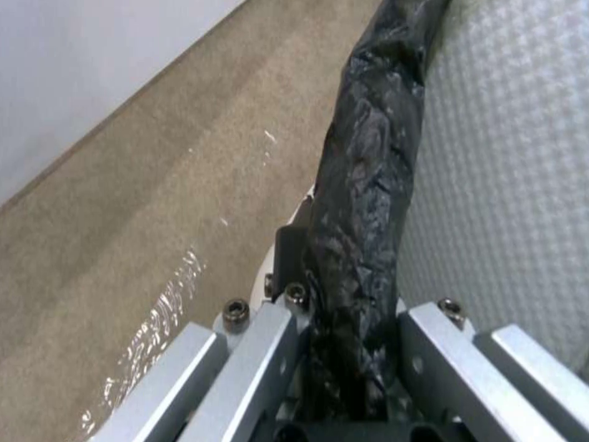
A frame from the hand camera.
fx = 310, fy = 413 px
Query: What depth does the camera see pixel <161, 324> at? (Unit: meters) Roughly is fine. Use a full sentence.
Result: Pixel <161, 324> lies at roughly 0.45 meters from the camera.
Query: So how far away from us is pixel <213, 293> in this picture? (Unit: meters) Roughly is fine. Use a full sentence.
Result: The camera sees pixel <213, 293> at a depth of 0.50 meters.
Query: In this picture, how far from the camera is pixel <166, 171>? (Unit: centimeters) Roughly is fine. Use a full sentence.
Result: The camera sees pixel <166, 171> at a depth of 55 centimeters.
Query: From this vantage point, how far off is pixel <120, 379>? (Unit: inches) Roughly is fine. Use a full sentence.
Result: The z-distance from the camera to pixel <120, 379> is 16 inches.
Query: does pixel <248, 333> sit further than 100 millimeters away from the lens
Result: Nope
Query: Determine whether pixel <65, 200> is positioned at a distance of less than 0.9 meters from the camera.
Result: Yep
